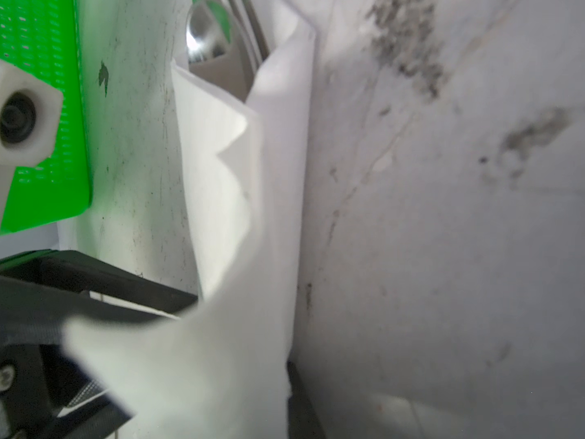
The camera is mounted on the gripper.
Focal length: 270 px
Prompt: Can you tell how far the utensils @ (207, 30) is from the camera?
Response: 3.4 in

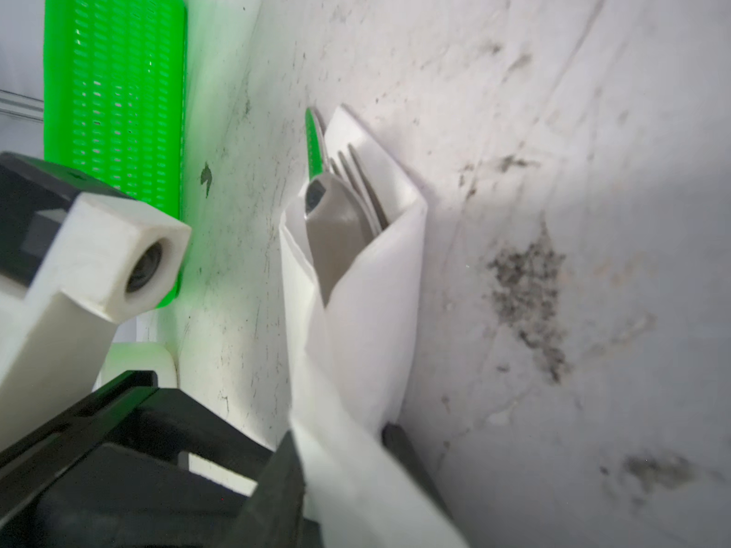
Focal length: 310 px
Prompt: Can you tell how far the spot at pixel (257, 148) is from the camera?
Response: 6.9 in

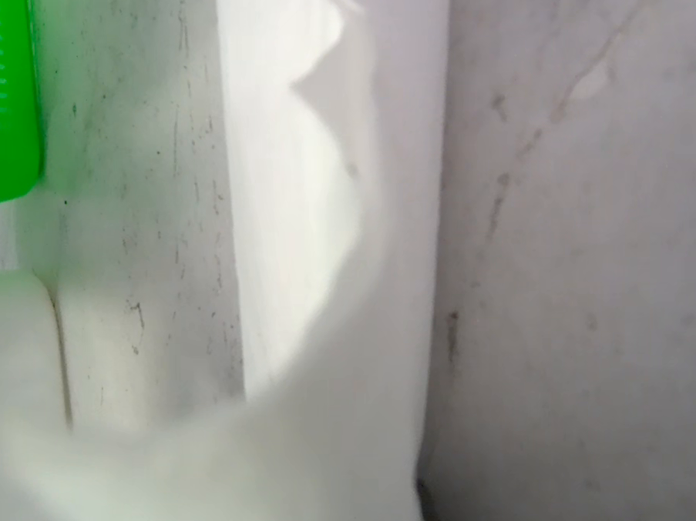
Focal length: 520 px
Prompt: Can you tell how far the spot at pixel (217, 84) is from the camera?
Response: 5.5 in

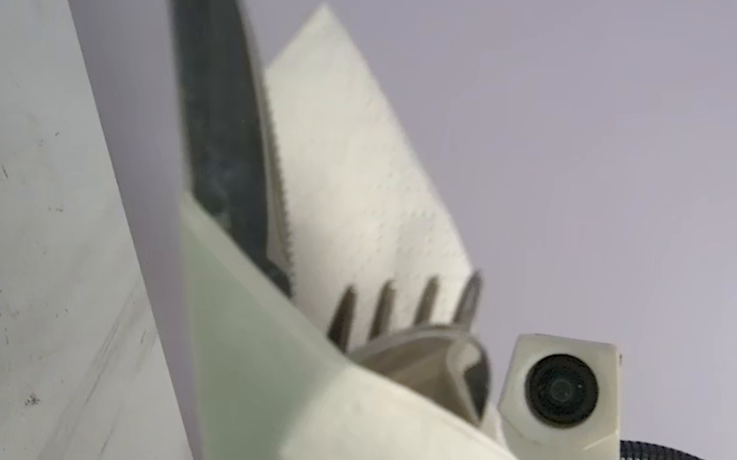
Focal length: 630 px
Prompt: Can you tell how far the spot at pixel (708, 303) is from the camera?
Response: 22.6 in

